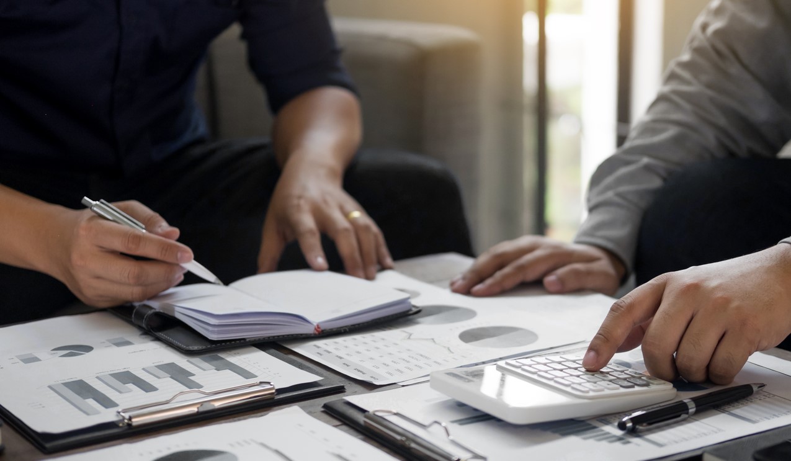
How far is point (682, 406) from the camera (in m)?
1.38
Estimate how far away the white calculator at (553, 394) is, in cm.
139.4
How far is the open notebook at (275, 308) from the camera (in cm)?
160.8
